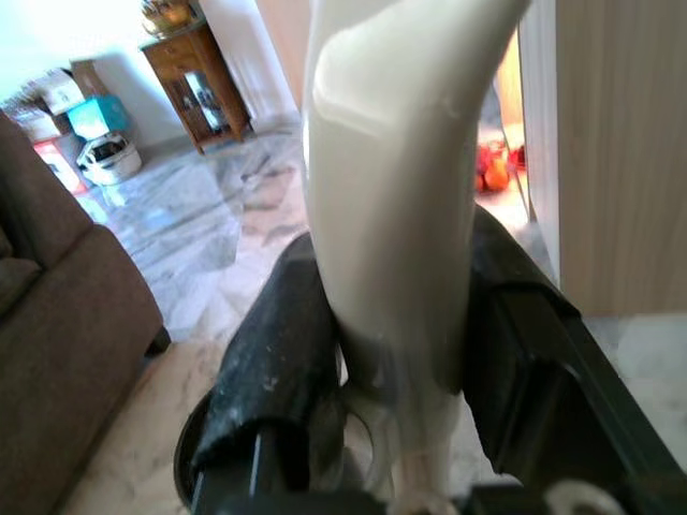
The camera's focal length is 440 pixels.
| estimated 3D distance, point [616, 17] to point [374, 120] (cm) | 68 |
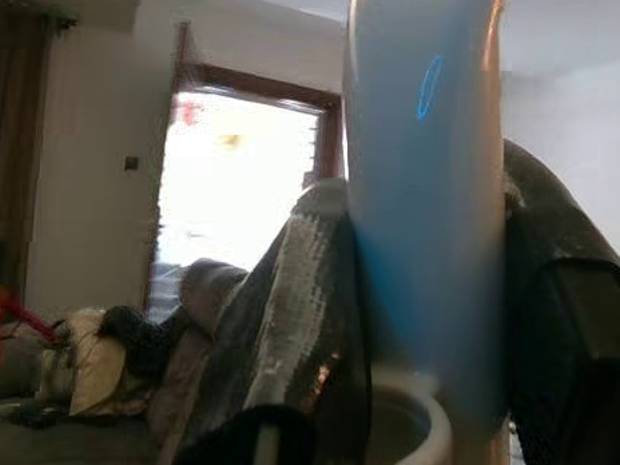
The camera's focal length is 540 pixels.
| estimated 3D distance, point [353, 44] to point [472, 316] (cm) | 4 |
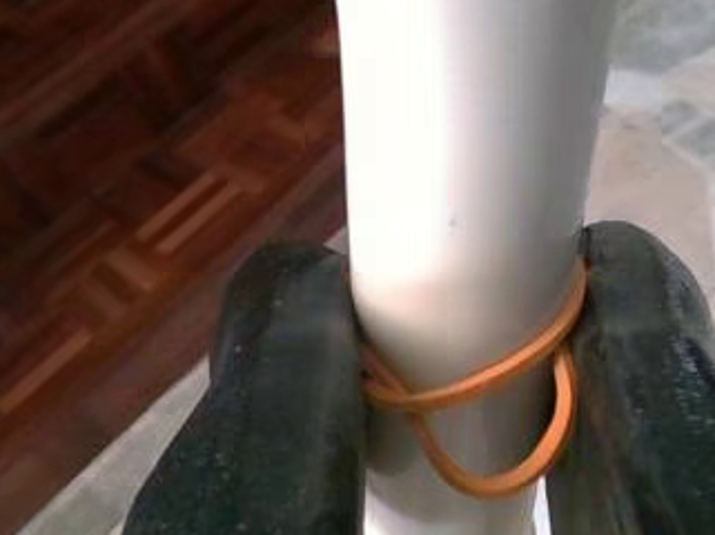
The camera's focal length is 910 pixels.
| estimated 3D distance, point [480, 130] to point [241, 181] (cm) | 102 |
